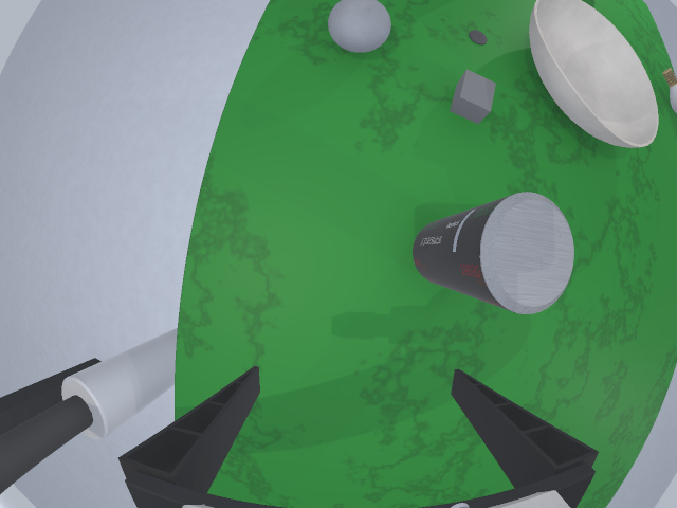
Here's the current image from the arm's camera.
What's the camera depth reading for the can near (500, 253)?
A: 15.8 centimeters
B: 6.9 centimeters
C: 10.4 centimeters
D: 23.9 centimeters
C
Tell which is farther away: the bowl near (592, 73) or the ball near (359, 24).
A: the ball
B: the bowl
B
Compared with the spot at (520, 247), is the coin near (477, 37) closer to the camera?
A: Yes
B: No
B
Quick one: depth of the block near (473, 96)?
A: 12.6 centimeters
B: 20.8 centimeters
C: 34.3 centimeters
B
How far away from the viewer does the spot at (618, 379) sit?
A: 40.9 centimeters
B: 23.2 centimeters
B
